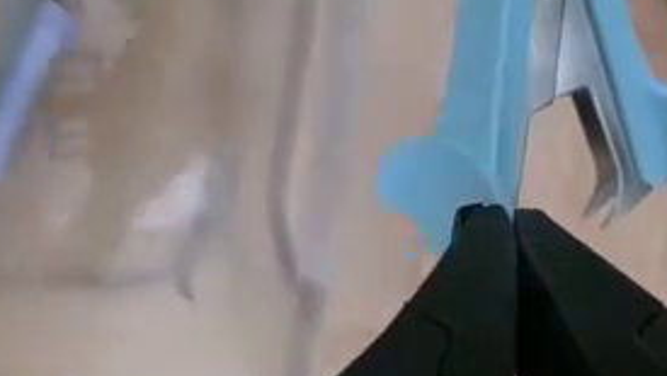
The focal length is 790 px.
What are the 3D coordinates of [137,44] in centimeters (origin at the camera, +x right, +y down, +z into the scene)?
(-5.5, -4.1, 22.9)

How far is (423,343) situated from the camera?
0.225 feet

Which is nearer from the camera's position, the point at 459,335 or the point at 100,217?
the point at 459,335

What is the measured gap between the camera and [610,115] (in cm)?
12.1

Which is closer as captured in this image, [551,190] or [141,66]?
[141,66]

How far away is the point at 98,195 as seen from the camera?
23.6 cm

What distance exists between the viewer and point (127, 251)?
240 mm

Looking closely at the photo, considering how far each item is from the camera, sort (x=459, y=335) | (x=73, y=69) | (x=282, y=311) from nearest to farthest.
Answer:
1. (x=459, y=335)
2. (x=73, y=69)
3. (x=282, y=311)

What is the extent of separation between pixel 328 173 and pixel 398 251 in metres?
0.034

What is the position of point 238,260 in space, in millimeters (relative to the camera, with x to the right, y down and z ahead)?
(-27, 21, 245)

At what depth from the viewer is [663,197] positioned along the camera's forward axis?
0.890 feet

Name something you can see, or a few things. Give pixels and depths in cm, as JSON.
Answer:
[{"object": "light blue staple remover", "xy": [539, 86], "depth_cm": 11.8}]

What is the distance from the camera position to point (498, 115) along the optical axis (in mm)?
112

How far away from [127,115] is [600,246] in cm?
16.2

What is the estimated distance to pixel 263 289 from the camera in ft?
0.814

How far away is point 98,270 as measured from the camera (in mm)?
239

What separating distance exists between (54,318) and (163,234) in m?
0.037

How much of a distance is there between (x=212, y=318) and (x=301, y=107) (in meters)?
0.068
